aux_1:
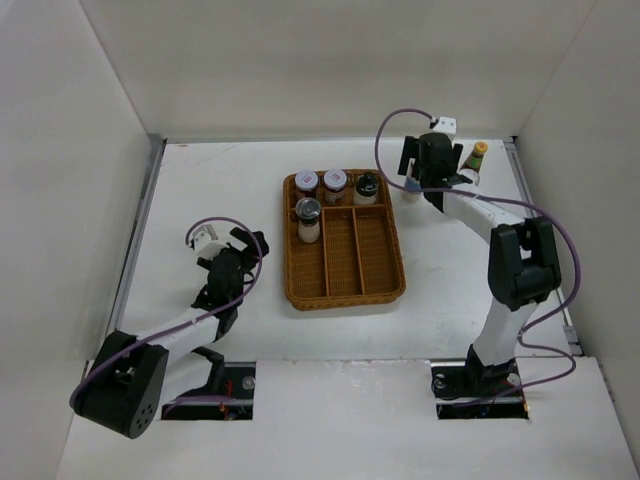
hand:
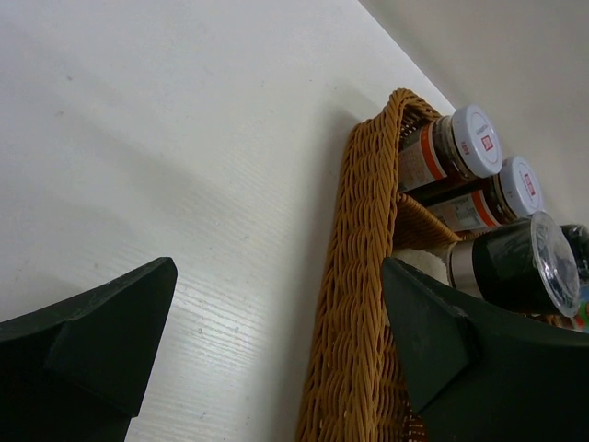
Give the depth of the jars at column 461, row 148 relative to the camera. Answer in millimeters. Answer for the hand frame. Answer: 279 millimetres
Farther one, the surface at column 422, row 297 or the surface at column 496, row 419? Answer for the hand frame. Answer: the surface at column 422, row 297
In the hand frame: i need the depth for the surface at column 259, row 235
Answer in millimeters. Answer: 255 millimetres
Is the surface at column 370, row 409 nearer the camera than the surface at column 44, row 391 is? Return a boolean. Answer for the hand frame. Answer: false
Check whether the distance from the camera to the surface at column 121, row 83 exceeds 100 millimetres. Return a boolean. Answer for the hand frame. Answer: true
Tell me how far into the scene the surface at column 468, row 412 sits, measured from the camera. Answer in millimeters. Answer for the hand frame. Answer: 77 millimetres
